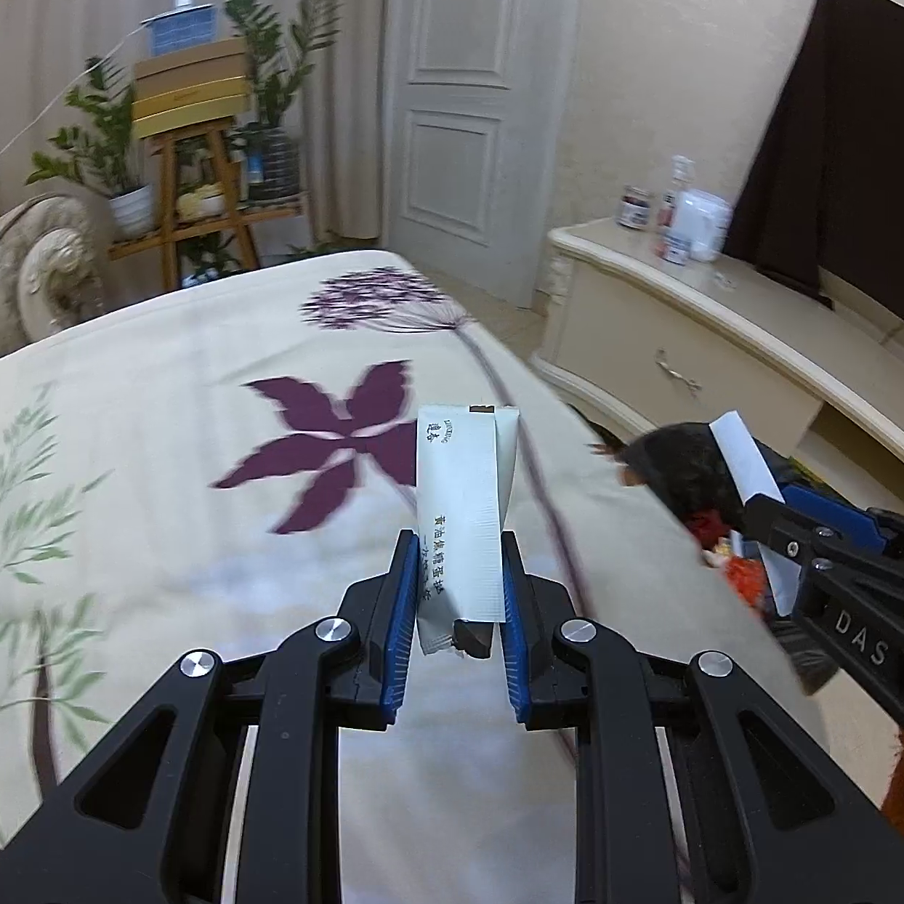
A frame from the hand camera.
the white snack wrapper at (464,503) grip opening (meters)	0.02
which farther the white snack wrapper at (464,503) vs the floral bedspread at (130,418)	floral bedspread
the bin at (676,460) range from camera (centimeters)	39
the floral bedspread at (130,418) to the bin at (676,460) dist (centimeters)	44
